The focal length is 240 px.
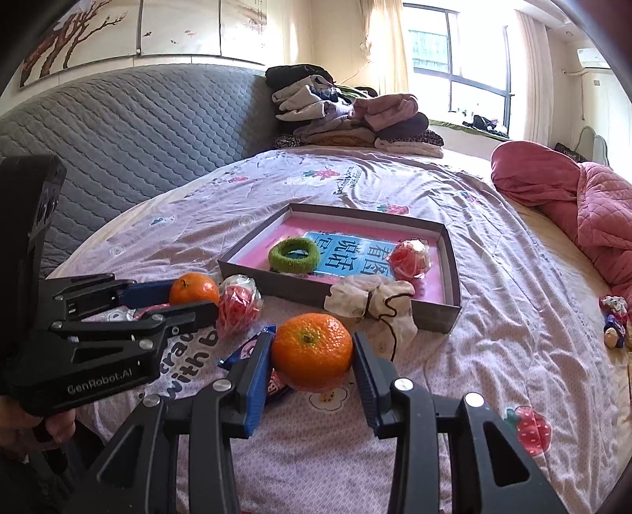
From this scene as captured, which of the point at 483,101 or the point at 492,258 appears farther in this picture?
the point at 483,101

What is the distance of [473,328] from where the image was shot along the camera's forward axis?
0.230m

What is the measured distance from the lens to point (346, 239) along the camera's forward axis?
39.6cm

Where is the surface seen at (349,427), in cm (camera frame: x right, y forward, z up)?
(2.9, 16.8, -12.1)

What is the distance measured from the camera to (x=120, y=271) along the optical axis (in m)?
0.335

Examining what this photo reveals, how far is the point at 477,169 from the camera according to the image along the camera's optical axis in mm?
876

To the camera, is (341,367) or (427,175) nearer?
(341,367)

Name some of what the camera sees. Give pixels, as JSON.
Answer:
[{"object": "small toy", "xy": [614, 320]}]

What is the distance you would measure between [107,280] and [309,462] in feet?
0.690

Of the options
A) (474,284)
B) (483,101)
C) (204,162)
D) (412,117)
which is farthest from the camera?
(483,101)

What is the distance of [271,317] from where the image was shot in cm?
26.6

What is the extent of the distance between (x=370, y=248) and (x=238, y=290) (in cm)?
22.3

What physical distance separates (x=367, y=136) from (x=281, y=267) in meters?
1.205

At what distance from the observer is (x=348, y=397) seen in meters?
0.187

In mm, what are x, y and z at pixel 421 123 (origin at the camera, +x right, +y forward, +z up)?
(565, 998, 805)

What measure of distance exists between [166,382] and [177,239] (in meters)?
0.322

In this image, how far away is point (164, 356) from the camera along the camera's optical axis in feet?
0.713

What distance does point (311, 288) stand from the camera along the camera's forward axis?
26.8 cm
